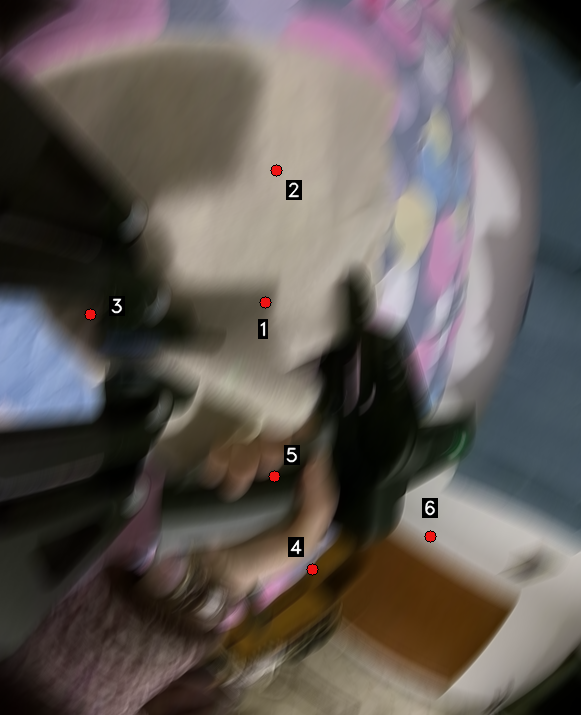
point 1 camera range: 17 centimetres
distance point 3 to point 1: 11 centimetres
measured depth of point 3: 10 centimetres
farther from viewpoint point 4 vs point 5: Point 4
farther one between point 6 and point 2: Point 6
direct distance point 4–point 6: 96 centimetres
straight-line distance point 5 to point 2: 18 centimetres
